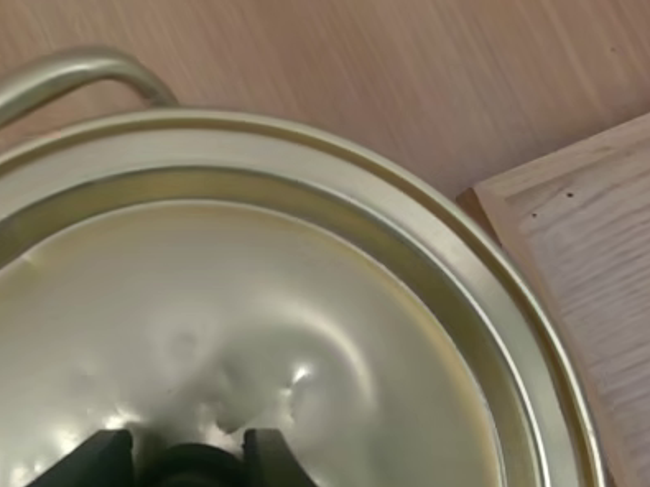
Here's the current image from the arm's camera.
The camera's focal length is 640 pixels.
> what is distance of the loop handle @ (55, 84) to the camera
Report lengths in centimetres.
Approx. 13.3 cm.
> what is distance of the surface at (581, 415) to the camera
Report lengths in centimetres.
Approx. 14.4 cm.
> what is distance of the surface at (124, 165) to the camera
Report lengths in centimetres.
Approx. 13.5 cm.
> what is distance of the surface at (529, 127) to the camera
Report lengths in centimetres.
Approx. 25.0 cm.
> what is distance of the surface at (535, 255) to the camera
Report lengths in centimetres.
Approx. 23.0 cm.
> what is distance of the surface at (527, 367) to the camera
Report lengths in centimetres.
Approx. 14.4 cm.
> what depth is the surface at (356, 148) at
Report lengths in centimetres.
Approx. 14.3 cm.
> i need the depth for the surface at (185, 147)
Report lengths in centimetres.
Approx. 13.8 cm.
